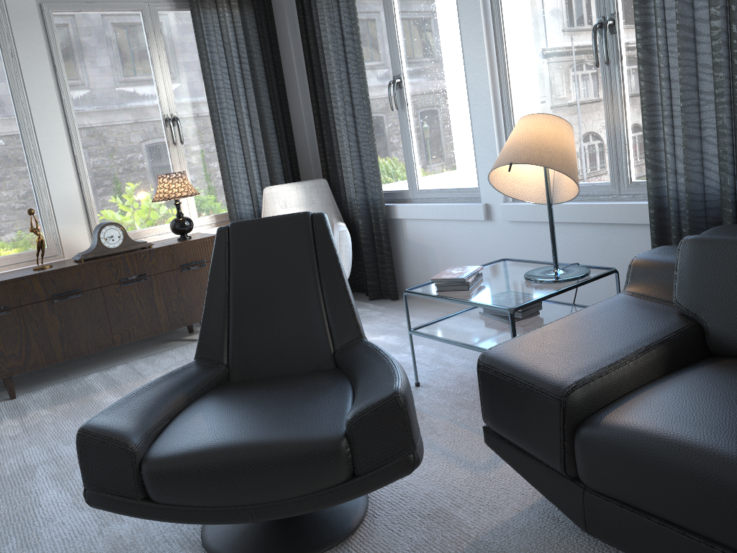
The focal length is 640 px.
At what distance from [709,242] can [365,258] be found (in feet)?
8.41

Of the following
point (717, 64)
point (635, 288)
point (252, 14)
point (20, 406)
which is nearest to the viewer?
point (635, 288)

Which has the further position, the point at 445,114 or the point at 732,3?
the point at 445,114

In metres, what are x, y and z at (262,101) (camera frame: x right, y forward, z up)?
(-0.71, 4.24, 0.99)

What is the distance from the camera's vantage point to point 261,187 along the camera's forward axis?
4.33 m

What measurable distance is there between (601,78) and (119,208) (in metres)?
2.85

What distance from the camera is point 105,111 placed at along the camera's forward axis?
3.86 m

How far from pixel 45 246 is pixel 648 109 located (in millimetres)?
3257

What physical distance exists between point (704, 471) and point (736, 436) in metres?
0.10

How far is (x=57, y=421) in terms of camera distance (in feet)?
9.28

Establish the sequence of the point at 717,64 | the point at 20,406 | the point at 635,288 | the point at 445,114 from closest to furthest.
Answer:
the point at 635,288 → the point at 717,64 → the point at 20,406 → the point at 445,114

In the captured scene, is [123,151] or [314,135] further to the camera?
[314,135]

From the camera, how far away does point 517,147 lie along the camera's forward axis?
220 cm

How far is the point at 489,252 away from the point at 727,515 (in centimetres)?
230

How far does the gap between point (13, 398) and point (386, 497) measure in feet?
7.62

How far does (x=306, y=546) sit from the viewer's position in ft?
5.33

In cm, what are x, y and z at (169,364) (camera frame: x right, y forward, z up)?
(-107, 343, -61)

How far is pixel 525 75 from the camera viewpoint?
3.03 metres

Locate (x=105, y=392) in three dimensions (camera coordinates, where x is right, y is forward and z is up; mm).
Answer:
(-1294, 3138, -698)

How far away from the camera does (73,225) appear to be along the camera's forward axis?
3.77m

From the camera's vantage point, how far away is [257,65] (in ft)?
13.8

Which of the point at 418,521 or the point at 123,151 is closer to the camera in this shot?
the point at 418,521

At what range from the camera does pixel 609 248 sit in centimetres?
279
